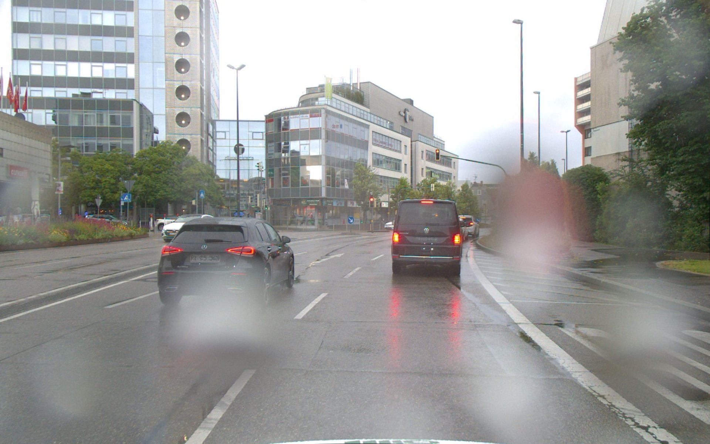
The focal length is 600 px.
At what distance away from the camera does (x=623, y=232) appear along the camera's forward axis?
27.7m

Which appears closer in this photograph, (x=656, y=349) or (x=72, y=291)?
(x=656, y=349)

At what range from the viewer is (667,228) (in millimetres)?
24312

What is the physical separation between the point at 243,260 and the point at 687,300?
7.68m

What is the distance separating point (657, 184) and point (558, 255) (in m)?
8.02

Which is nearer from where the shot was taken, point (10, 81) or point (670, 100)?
point (670, 100)

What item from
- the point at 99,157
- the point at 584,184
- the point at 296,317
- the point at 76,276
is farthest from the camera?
the point at 99,157

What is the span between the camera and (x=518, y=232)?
77.6ft

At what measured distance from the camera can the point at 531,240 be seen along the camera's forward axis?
21.6 meters

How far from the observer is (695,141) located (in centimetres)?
2207

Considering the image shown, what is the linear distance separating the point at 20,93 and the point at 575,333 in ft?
161

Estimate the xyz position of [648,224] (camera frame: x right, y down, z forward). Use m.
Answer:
(12.21, 0.22, 25.37)

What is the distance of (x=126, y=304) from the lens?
9027 millimetres

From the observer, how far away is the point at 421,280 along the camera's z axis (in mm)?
15164

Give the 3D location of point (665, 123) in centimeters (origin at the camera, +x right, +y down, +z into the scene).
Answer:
(1152, -342, 2255)

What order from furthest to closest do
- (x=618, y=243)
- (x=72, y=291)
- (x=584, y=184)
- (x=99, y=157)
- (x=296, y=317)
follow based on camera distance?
(x=99, y=157)
(x=584, y=184)
(x=618, y=243)
(x=72, y=291)
(x=296, y=317)

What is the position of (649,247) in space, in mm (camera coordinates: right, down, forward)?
(11605, 1126, 23989)

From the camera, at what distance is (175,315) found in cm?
910

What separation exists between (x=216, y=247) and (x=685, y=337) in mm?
6672

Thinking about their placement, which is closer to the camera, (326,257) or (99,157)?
(326,257)

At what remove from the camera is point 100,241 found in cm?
2846

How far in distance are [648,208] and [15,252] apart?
82.7 ft

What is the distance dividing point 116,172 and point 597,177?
60633 mm
